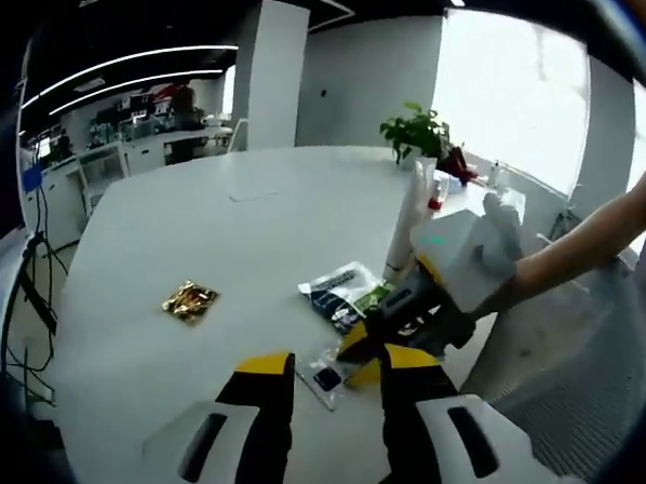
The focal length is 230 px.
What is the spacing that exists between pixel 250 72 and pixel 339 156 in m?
2.08

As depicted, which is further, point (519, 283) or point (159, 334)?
point (159, 334)

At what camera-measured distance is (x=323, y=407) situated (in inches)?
6.88

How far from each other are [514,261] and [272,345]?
23.9 centimetres

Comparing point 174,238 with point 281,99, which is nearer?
point 174,238

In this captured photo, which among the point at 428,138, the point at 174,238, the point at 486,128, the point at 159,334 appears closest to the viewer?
the point at 159,334

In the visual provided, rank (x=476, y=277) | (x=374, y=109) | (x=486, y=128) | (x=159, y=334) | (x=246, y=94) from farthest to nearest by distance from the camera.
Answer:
1. (x=374, y=109)
2. (x=246, y=94)
3. (x=486, y=128)
4. (x=159, y=334)
5. (x=476, y=277)

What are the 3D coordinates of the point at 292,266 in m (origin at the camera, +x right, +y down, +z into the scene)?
(-0.048, 0.037, 0.351)

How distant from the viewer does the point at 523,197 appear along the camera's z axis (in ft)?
4.00

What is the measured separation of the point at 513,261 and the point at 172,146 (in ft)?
11.39

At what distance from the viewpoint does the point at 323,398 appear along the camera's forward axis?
0.602 feet

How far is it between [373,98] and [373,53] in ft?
2.26

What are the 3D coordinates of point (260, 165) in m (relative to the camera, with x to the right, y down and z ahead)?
(-0.245, -0.297, 0.838)

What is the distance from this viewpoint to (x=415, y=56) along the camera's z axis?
184.3 centimetres

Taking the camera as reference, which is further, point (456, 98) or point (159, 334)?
point (456, 98)

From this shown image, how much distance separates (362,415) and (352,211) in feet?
1.46

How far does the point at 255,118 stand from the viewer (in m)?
2.44

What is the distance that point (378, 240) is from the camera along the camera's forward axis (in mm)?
440

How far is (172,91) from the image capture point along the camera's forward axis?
9.649 ft

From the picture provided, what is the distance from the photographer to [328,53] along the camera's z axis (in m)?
2.59

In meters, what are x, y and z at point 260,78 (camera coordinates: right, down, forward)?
(-0.775, -1.972, 2.175)

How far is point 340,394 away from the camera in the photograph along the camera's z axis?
18.8 cm

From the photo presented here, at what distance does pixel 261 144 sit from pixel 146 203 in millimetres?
2497
